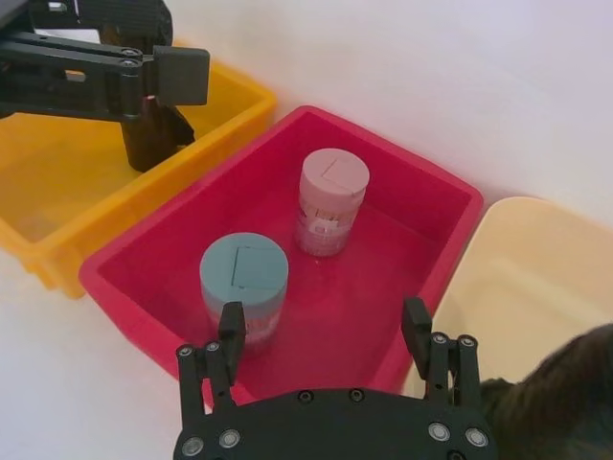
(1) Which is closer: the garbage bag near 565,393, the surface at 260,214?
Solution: The garbage bag near 565,393.
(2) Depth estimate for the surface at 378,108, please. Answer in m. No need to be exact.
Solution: 0.33 meters.
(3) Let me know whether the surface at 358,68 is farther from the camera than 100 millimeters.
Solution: Yes.
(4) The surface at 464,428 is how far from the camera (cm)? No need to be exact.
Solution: 10 centimeters.
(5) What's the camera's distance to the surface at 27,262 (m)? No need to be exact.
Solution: 0.21 meters.
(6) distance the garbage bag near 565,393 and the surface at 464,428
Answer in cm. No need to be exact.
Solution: 6 centimeters.
